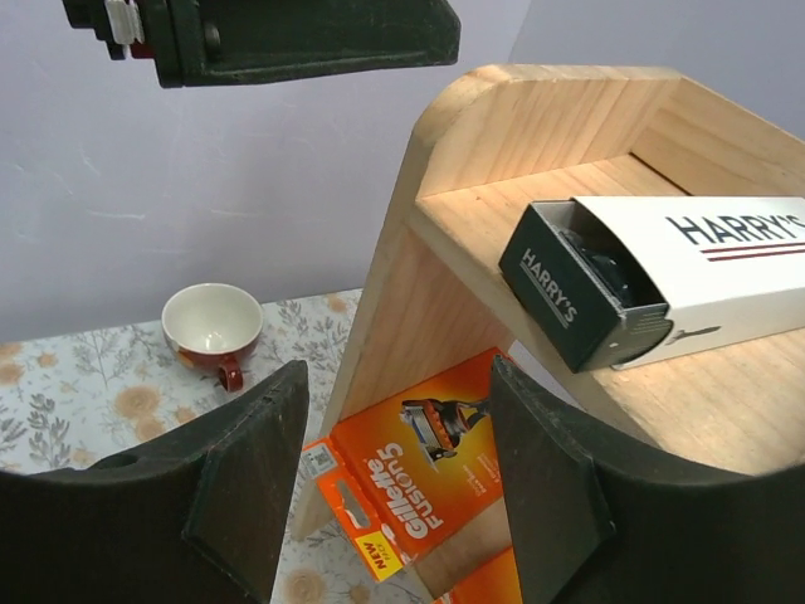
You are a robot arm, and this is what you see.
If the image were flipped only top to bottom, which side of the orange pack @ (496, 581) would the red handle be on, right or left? Left.
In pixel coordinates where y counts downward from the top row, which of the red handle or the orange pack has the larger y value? The orange pack.
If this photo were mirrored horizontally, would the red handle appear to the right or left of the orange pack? Right.
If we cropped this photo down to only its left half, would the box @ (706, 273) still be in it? No.
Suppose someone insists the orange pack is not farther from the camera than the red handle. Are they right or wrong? Right.
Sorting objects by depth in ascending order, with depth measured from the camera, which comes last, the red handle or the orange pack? The red handle.
